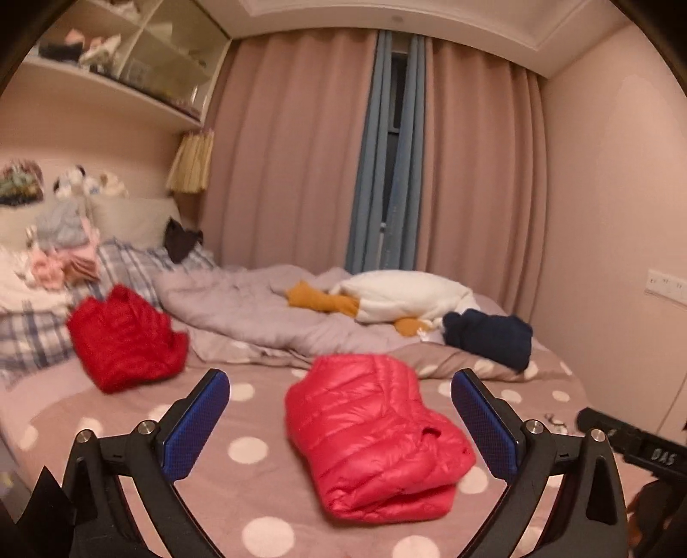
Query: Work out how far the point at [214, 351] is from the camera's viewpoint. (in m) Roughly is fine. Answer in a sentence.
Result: From where the picture was taken, the point at [214, 351] is about 0.66m away.
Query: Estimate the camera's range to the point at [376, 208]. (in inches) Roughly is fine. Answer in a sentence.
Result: In camera coordinates, the point at [376, 208] has a depth of 54in.
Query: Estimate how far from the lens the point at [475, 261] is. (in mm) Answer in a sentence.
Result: From where the picture was taken, the point at [475, 261] is about 1359mm away.
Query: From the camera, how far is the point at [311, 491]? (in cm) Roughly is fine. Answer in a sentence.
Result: The point at [311, 491] appears at a camera distance of 31cm.
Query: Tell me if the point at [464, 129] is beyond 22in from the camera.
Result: Yep
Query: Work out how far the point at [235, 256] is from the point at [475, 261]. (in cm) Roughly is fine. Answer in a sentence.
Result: The distance of the point at [235, 256] from the point at [475, 261] is about 141cm.
